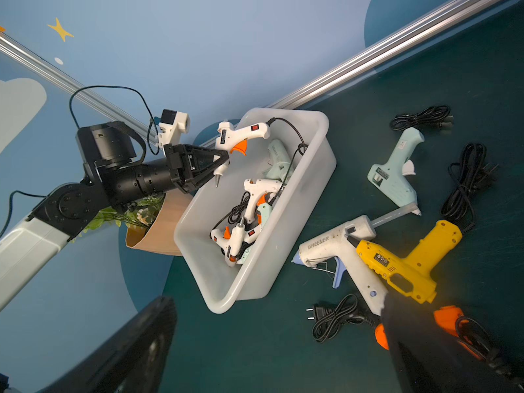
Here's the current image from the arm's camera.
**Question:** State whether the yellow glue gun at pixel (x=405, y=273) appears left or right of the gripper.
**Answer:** right

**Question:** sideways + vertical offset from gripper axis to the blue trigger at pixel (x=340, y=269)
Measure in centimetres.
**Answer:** right by 11.4 centimetres and down by 20.5 centimetres

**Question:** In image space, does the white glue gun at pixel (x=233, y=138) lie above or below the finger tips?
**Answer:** above

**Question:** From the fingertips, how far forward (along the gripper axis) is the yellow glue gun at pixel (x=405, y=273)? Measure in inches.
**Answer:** 6.6 inches

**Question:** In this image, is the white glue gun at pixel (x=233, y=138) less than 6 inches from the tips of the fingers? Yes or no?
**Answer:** no

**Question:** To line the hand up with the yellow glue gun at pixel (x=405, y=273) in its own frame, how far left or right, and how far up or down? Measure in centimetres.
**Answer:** right by 18.6 centimetres and down by 15.6 centimetres

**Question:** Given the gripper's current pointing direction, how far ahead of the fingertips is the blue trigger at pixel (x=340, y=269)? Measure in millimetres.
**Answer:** 222 millimetres

